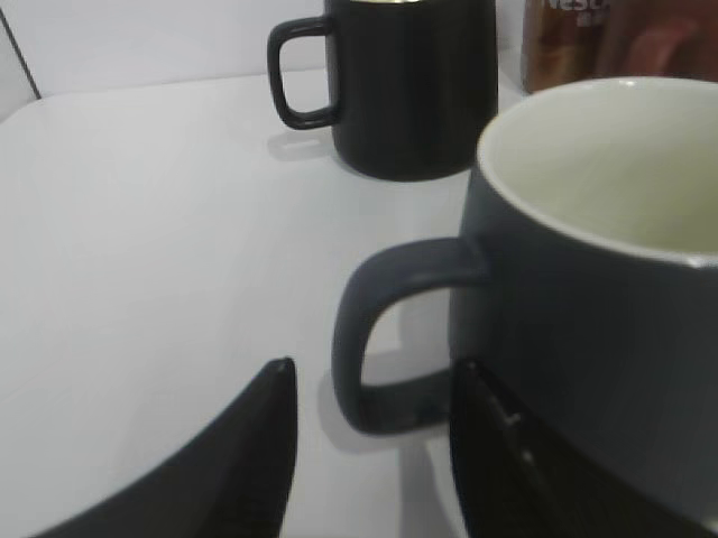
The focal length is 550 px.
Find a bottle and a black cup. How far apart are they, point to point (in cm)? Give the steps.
Bottle: at (562, 28), depth: about 31.4 cm
Black cup: at (410, 62), depth: about 24.5 cm
Difference across the image: about 10.1 cm
Depth difference = 31.4 - 24.5 = 6.9 cm
Straight-line distance = sqrt(difference across the image^2 + depth difference^2) = sqrt(10.1^2 + 6.9^2) = 12.2 cm
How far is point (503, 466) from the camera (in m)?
0.081
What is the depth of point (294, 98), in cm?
38.2
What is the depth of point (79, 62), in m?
0.423
